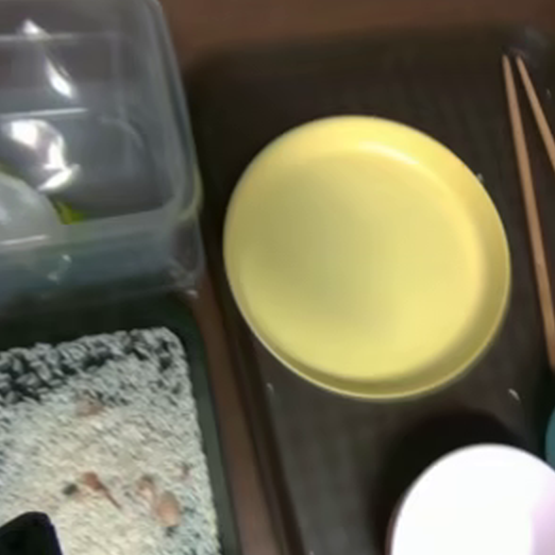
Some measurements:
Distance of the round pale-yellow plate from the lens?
0.40 meters.

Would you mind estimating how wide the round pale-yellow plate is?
0.18 meters.

